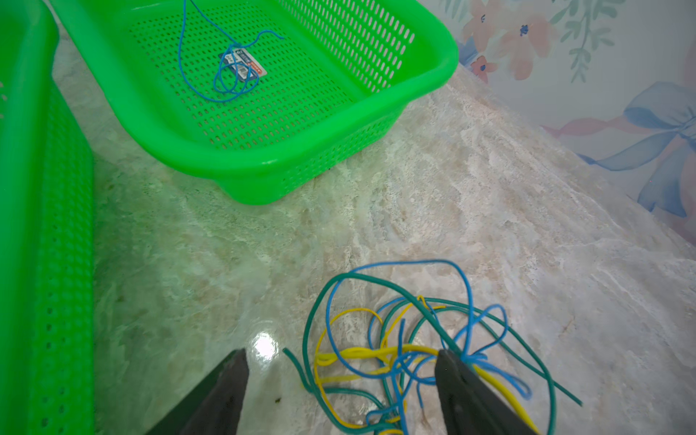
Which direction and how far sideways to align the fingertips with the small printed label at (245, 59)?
Left 12.1 cm
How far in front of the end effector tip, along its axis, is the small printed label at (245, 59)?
29.3 cm
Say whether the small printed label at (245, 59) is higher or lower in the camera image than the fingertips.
Higher
